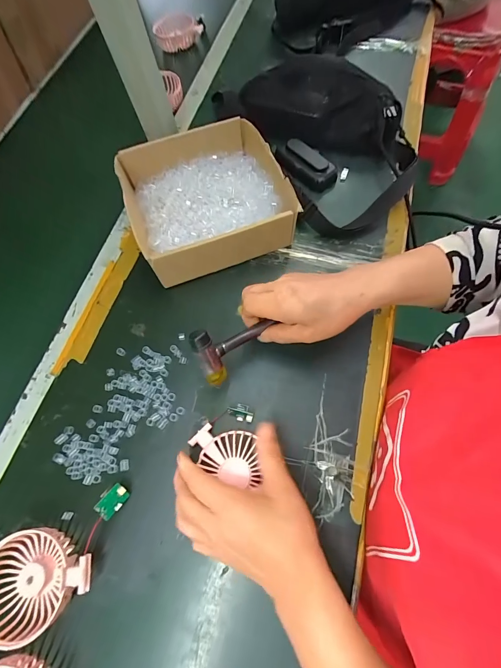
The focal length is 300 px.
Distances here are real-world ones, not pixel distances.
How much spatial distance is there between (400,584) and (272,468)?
0.424 ft

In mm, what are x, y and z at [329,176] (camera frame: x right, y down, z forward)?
(122, -243, 469)

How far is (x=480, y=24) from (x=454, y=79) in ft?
0.862

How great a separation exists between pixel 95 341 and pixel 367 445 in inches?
14.31

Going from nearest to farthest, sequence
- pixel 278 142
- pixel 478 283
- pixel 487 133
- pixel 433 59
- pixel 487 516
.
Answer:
1. pixel 487 516
2. pixel 478 283
3. pixel 278 142
4. pixel 433 59
5. pixel 487 133

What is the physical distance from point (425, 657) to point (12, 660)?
1.139ft

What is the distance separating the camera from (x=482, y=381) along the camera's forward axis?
239mm

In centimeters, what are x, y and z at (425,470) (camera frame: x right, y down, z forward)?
(13.7, 10.7, 23.7)

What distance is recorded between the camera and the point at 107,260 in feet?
1.496

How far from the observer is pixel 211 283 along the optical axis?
0.422 meters

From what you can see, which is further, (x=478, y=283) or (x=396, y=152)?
(x=396, y=152)

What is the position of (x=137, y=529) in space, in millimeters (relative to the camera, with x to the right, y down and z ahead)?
(-120, 208, 324)

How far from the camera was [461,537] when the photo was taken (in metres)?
0.201

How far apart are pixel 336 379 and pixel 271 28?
66.1 centimetres

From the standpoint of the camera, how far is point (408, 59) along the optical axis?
2.040ft

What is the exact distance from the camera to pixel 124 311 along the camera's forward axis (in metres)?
0.420

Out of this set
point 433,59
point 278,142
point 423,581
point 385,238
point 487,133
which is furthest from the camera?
point 487,133

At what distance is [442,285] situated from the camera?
322 millimetres

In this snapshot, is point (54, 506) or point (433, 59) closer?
point (54, 506)

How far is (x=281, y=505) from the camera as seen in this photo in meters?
0.256

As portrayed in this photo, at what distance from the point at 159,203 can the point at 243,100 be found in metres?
0.215

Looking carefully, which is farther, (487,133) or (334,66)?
(487,133)

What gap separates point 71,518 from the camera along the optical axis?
1.088 feet
